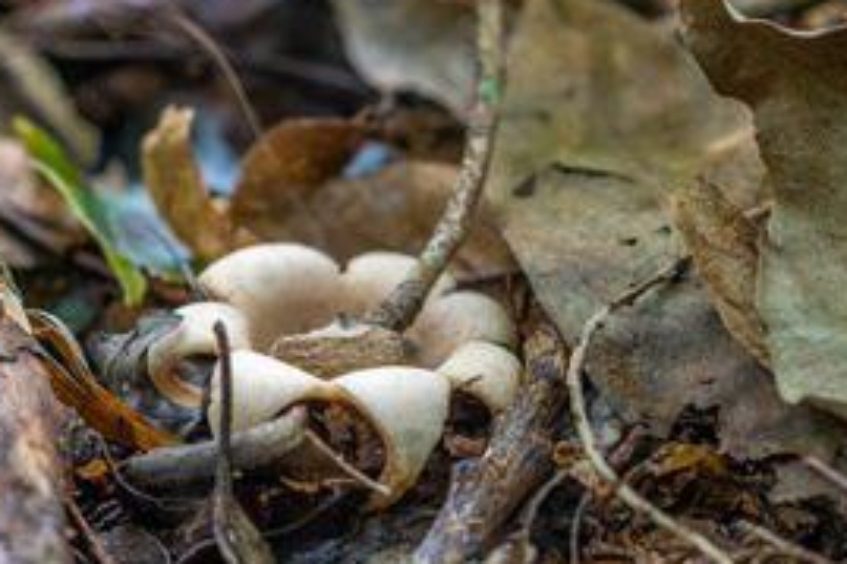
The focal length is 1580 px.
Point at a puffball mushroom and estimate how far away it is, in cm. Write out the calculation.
Location: (341, 351)
Edge pixels: (181, 319), (517, 379)
Apparent size = √((517 - 181)² + (379 - 319)²) = 341 px
Real size ≈ 5.0 cm
Distance from the camera = focal length × real size / apparent size = 1580 × 5.0 / 341 = 23.2 cm
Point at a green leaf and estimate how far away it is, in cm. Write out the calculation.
Location: (83, 206)
Edge pixels: (20, 118), (143, 300)
Apparent size = √((143 - 20)² + (300 - 118)²) = 220 px
Real size ≈ 3.9 cm
Distance from the camera = focal length × real size / apparent size = 1580 × 3.9 / 220 = 28.0 cm
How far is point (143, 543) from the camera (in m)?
0.222
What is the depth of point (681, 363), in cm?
23.3
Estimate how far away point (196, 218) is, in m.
0.274
